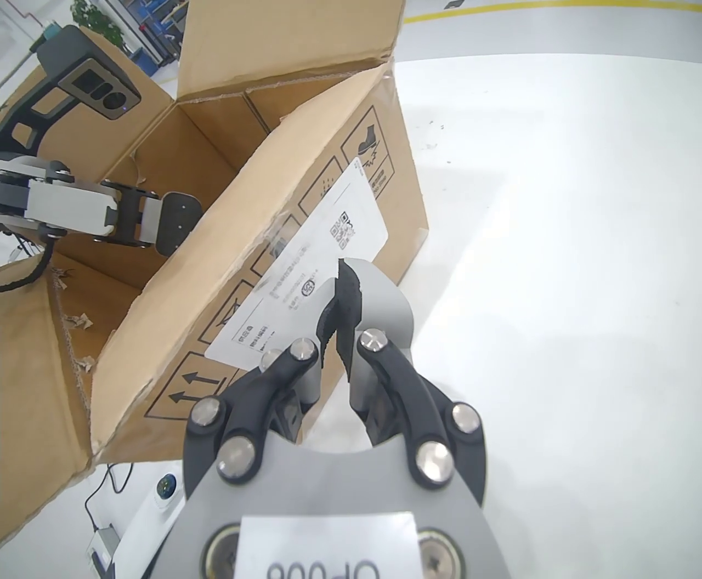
the surface at 115,85–the white label seen at 312,264 distance: 20.6 centimetres
true distance the surface at 233,256 to the surface at 598,306: 24.7 centimetres
the surface at 127,37 / the surface at 534,188 distance: 673.1 centimetres
camera depth of the surface at 233,256: 11.9 centimetres
the surface at 463,475–the surface at 202,47 distance: 39.6 centimetres
